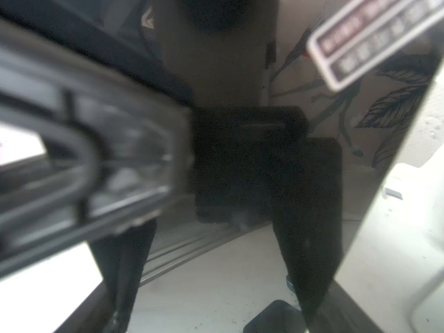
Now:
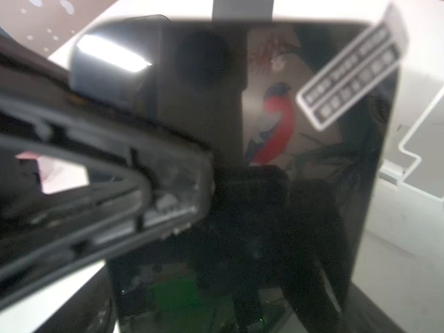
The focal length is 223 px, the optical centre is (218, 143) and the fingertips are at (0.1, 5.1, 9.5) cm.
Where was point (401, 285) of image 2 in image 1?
[351, 265]
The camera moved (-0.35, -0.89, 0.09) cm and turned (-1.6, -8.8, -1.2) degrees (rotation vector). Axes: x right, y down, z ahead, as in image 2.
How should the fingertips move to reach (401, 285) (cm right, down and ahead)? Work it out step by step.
Match in image 1: (351, 265)
Lens distortion: small, but non-square pixels can throw off triangulation
Depth: about 19.2 cm
Right of the camera: about 15.9 cm
Down from the camera: about 11.5 cm
Offset = (right, down, depth) - fingertips = (15.9, 11.5, 19.2) - (0.1, 5.1, 9.5) = (15.8, 6.4, 9.7) cm
Between the fingers? no
